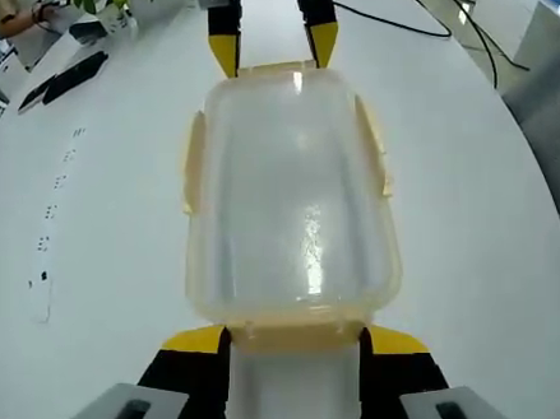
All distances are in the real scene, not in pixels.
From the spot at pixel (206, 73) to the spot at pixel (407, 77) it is 10.2 in.
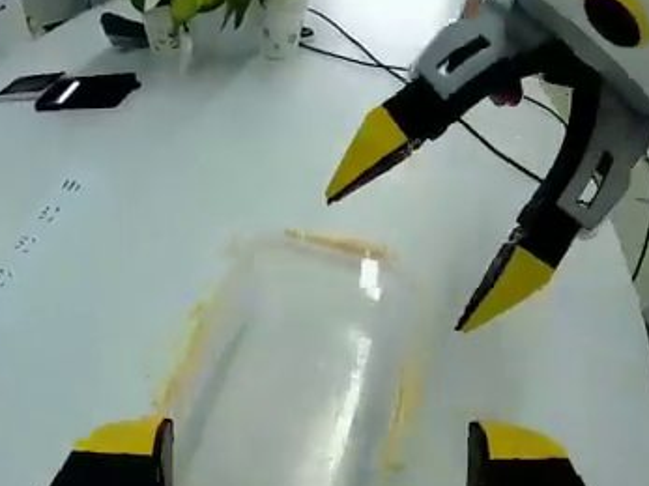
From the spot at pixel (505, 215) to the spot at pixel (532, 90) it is 15.3 in.
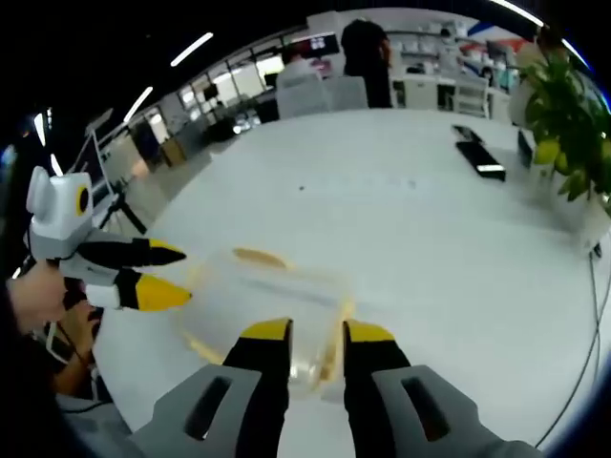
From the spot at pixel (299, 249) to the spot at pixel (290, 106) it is 35.5 in.
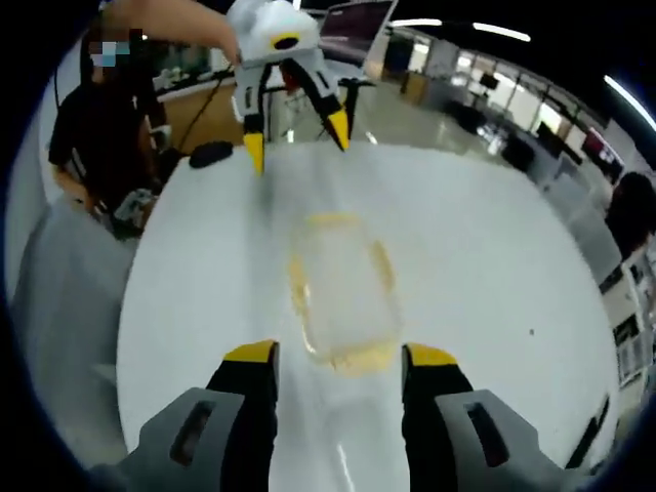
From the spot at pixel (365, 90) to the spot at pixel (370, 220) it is 174.7 in.
